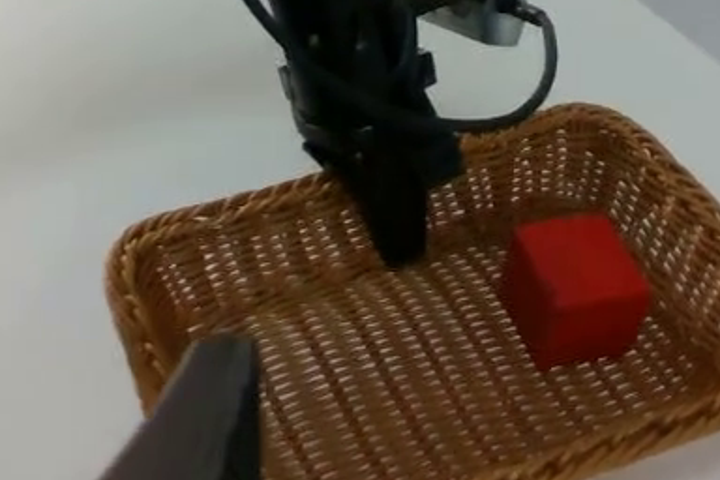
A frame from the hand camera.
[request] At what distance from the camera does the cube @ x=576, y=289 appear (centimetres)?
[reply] About 57.9 centimetres.
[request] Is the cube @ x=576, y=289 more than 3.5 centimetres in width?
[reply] Yep.
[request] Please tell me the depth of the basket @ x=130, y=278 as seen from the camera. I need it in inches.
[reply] About 22.1 inches.
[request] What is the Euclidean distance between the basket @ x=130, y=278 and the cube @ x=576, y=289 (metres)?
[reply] About 0.224 metres.
